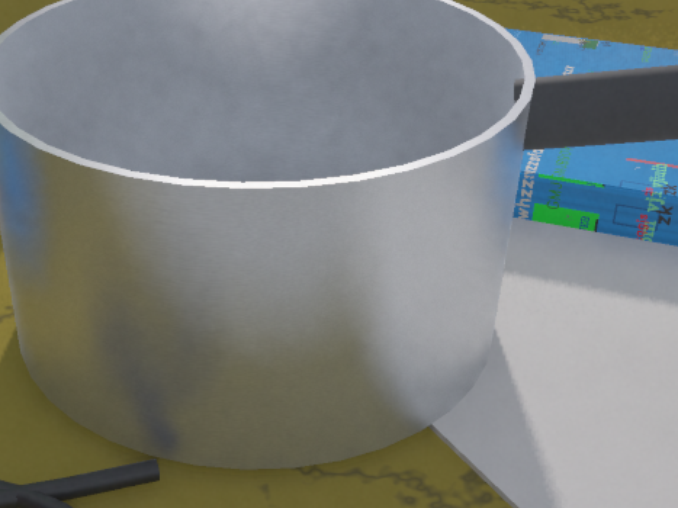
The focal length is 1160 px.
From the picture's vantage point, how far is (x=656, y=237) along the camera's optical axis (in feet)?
1.500

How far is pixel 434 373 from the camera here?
34.8cm

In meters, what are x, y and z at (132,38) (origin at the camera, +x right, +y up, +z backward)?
(-0.076, 0.079, -0.424)

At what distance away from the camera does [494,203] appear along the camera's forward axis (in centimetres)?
33.5

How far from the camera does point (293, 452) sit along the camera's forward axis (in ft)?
1.106

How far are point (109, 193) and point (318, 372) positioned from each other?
0.253ft

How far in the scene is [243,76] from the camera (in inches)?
17.65

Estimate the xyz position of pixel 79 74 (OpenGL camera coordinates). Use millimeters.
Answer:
(-93, 64, -412)

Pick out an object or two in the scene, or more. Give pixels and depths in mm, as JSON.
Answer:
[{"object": "pot", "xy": [305, 267], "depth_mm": 302}]

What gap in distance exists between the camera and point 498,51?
0.384 metres

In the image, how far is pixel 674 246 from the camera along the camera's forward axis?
457mm

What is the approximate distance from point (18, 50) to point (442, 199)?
15.7 centimetres

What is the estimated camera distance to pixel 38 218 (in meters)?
0.317
